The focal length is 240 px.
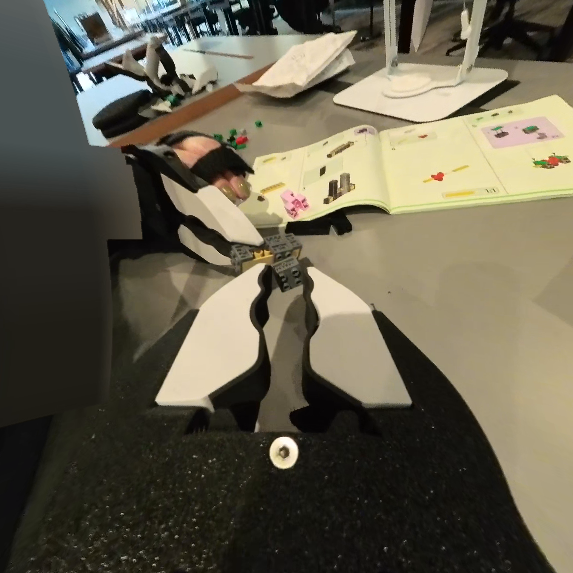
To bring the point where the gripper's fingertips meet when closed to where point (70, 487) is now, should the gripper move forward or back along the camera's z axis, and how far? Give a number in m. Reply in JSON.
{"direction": "back", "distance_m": 0.096}

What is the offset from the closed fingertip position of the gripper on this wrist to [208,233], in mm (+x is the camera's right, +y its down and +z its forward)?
(-65, -35, 57)

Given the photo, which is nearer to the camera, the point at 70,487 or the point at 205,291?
the point at 70,487

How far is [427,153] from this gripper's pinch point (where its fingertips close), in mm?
269

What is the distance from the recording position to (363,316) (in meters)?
0.091

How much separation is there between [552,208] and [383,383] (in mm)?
263

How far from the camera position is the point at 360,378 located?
2.71 inches

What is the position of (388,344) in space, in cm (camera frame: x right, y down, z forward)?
(3.4, 1.9, 8.0)

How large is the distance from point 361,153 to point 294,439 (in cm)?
33.3

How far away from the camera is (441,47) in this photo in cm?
220.1

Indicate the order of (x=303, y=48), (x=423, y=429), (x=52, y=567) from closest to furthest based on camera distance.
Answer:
(x=52, y=567) → (x=423, y=429) → (x=303, y=48)

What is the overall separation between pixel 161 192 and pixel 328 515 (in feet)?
0.724

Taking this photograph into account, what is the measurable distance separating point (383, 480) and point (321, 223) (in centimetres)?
23.7

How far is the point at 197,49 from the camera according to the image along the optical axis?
1.100 m

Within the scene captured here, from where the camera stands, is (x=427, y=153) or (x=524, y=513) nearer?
(x=524, y=513)

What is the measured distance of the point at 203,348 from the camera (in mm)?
77

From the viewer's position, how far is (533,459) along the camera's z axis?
125 millimetres

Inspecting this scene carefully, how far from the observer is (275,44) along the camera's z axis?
0.743 metres

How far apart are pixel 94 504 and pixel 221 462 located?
0.023 metres

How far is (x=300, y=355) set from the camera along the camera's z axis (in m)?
0.189

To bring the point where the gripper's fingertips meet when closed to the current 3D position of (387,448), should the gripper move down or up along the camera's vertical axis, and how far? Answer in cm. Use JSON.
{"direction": "down", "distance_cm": 4.4}

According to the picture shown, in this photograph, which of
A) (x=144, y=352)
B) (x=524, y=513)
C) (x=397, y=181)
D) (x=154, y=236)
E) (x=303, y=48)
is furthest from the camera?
(x=303, y=48)

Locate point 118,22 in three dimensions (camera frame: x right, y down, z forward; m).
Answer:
(-2.753, -4.325, 3.943)

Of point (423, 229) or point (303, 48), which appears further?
point (303, 48)

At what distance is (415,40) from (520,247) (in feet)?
9.147

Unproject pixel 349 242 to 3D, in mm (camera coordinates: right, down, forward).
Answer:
(64, -45, 244)

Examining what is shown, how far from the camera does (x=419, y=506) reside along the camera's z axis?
4.3cm
